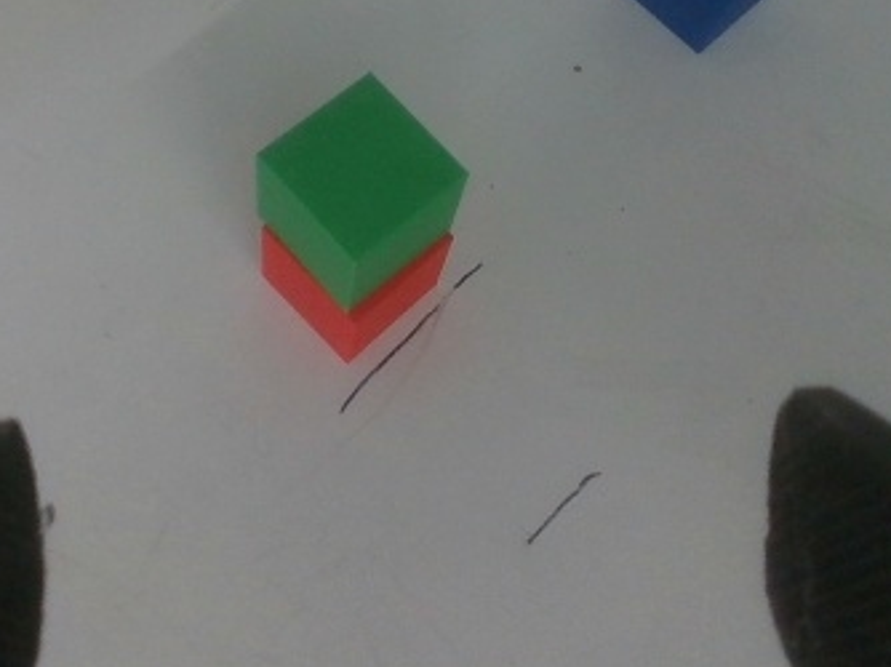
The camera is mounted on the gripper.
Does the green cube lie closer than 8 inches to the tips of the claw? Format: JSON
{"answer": false}
